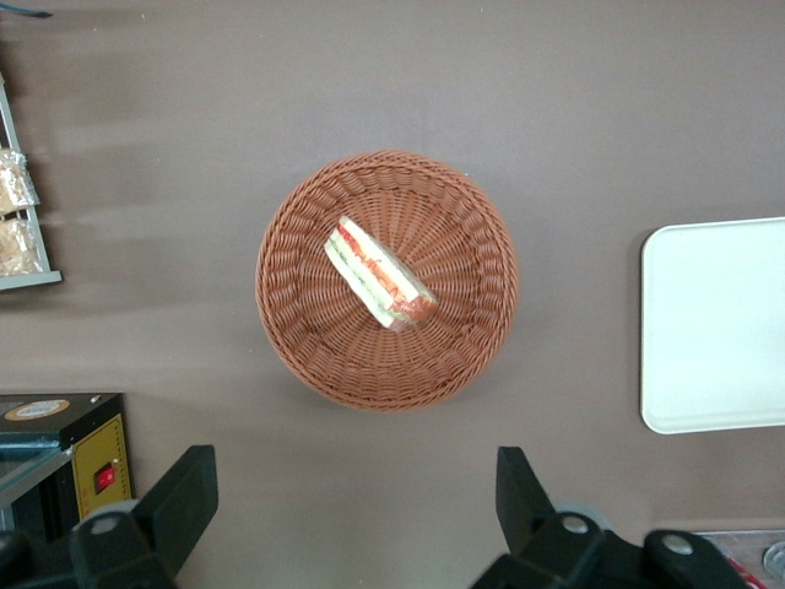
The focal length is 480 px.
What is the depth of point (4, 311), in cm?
59.5
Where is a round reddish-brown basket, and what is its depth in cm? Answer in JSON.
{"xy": [294, 333], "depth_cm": 56.5}
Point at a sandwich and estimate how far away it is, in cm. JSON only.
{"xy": [378, 276], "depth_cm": 47.9}
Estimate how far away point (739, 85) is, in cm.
55.0
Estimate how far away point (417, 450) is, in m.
0.623
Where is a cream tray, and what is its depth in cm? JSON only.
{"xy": [716, 324], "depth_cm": 59.4}
